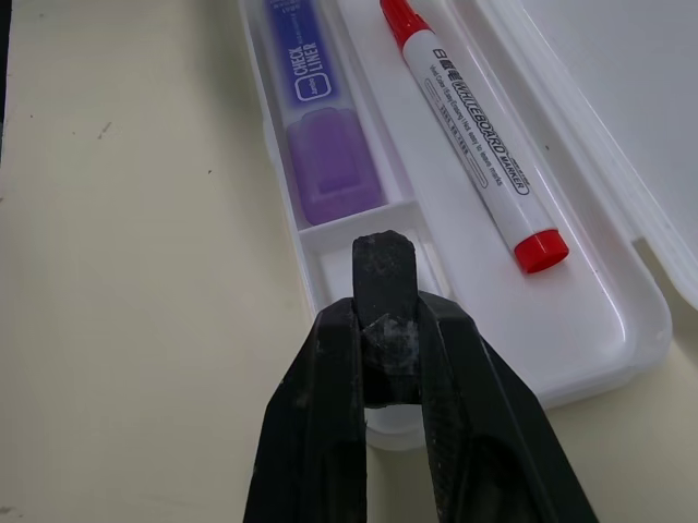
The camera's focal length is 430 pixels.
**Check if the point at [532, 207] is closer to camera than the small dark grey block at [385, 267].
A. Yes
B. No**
B

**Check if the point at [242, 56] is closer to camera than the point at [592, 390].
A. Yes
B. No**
B

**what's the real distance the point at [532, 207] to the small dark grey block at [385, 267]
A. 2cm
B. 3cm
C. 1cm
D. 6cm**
D

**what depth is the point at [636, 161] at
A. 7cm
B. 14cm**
B

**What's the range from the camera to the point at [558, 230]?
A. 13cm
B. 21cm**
A

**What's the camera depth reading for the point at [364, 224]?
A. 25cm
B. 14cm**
B

